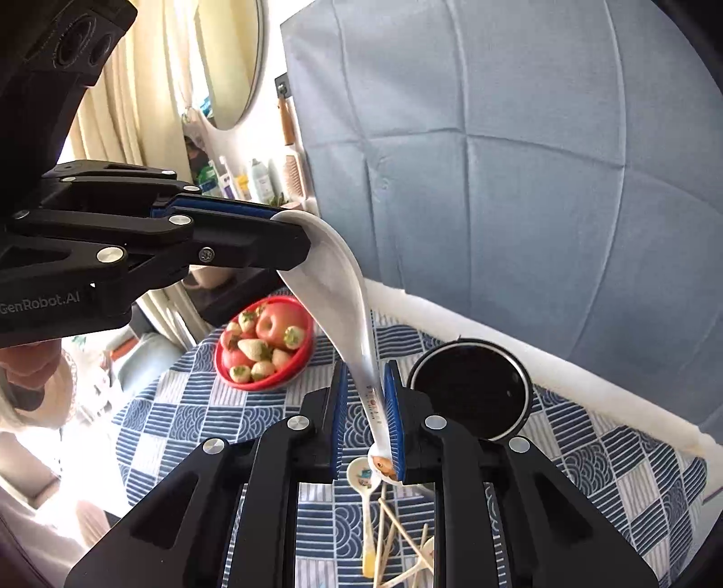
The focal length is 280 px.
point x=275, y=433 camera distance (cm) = 7.2
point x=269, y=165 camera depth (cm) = 65.4
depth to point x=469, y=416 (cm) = 23.1
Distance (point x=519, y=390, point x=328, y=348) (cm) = 33.4
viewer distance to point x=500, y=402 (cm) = 22.6
